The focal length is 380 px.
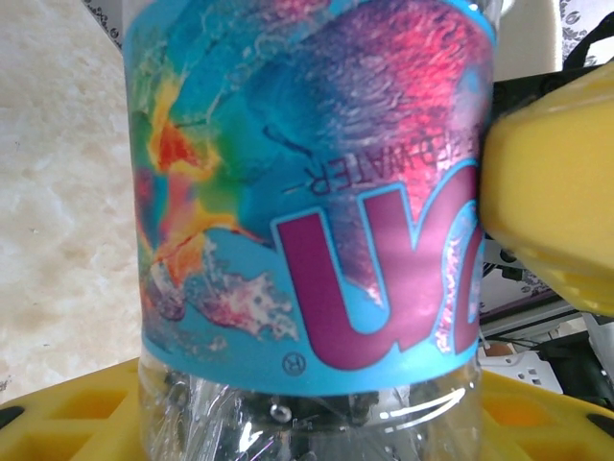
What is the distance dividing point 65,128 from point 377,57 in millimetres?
437

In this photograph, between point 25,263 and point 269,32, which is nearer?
point 269,32

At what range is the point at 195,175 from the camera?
0.058 meters

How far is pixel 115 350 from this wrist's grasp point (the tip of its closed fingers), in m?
0.302

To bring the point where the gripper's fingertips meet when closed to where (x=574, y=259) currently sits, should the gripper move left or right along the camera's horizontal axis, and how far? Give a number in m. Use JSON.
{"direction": "right", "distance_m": 0.038}

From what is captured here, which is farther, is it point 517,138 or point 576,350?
point 576,350

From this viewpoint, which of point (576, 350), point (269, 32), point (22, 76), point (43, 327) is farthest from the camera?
point (576, 350)

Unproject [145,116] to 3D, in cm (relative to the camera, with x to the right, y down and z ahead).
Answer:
(-2.6, -1.9, 6.2)

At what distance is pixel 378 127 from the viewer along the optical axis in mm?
54

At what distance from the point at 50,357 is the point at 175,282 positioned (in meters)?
0.301

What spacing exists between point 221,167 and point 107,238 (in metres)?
0.370

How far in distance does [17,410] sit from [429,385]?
0.223 ft

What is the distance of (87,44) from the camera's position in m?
0.476

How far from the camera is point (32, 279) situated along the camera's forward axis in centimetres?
30.3

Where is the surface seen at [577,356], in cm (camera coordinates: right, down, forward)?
(30.3, 13.5, 40.9)

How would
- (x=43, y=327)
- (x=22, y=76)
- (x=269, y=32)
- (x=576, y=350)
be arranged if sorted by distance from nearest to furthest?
(x=269, y=32)
(x=43, y=327)
(x=22, y=76)
(x=576, y=350)

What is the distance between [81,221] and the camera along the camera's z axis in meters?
0.362

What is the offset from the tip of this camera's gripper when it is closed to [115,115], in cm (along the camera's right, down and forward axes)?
(-22.9, -18.0, 36.9)

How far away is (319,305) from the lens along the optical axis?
0.056m

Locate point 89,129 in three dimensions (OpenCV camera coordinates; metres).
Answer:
(-0.237, -0.117, 0.420)

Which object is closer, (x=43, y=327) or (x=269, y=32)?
(x=269, y=32)

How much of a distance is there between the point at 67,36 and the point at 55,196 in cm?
23.6

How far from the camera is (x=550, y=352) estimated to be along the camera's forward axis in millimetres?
409

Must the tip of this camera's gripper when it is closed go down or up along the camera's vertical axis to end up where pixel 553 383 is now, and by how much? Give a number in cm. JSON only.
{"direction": "down", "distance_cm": 12.3}

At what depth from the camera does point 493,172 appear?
0.180 feet

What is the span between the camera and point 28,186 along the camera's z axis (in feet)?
1.095

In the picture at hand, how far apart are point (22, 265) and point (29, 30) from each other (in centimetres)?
28.1
